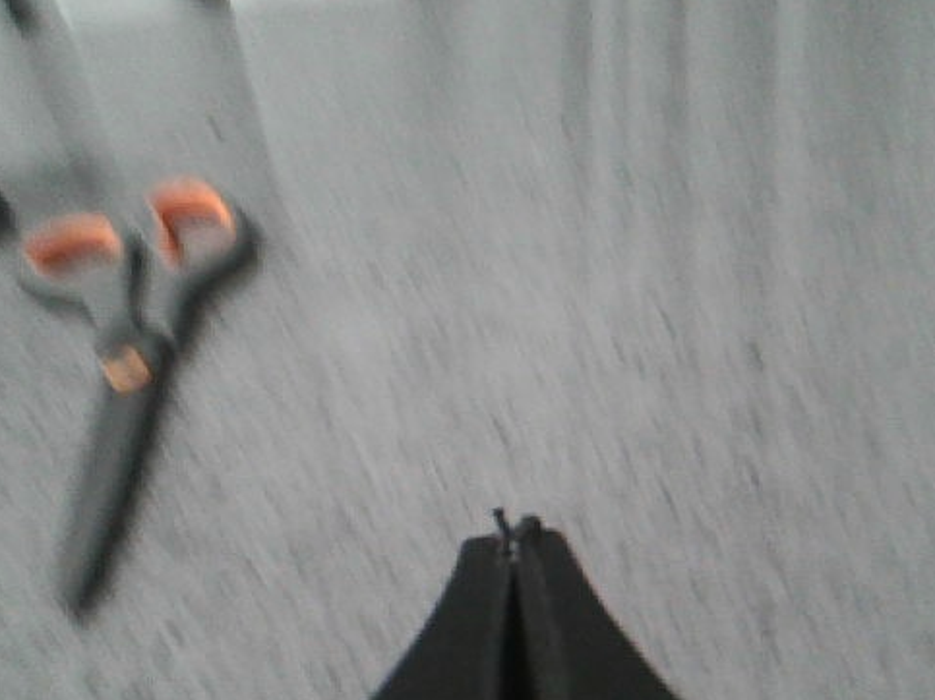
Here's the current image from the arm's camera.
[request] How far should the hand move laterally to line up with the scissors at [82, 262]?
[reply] That's 157 millimetres left.
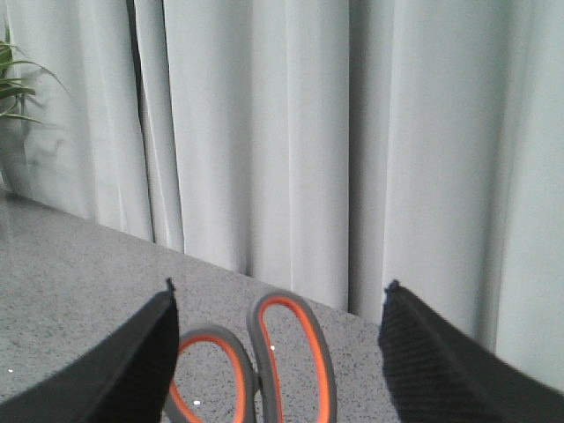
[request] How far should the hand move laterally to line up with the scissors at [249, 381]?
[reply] That's 16 millimetres left.
